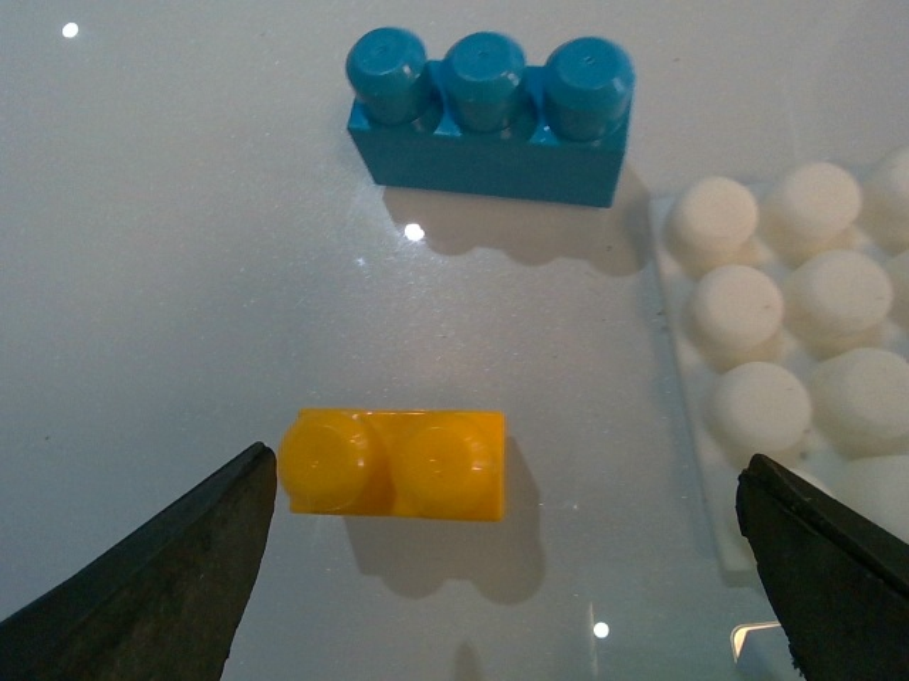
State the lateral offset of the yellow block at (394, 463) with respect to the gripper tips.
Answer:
left 1.0 inches
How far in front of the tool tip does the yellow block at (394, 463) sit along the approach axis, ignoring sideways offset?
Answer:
1.4 inches
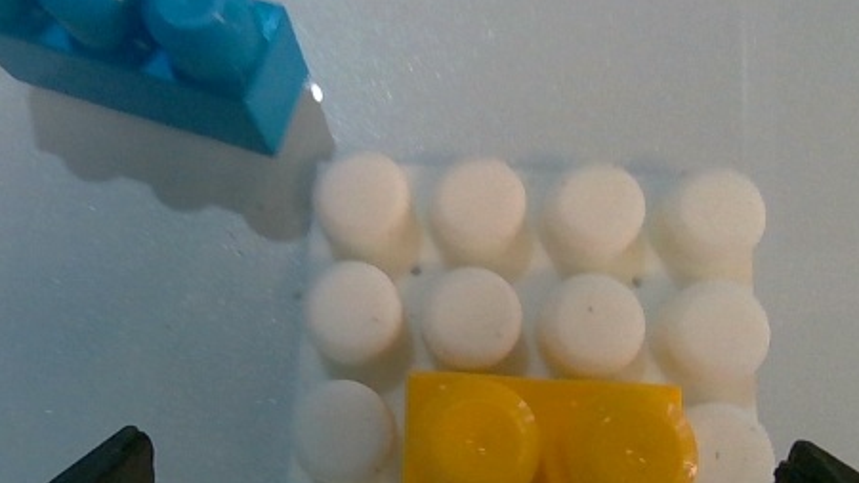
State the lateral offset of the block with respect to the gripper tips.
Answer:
right 1.0 inches
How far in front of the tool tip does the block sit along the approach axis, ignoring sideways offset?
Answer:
2.0 inches
